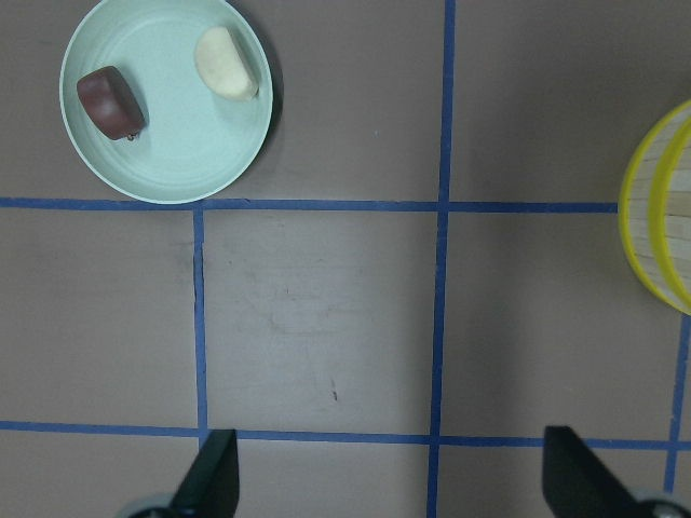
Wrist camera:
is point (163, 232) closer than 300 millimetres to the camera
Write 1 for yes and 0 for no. 0
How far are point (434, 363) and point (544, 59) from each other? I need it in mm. Approximately 307 millimetres
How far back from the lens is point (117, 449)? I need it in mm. Approximately 529 millimetres
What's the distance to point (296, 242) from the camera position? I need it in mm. Approximately 493 millimetres
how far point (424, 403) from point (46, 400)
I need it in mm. Approximately 396 millimetres
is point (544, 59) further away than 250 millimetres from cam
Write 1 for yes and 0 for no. 1
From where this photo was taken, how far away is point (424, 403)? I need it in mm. Approximately 507 millimetres
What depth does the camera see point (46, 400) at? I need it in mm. Approximately 525 millimetres
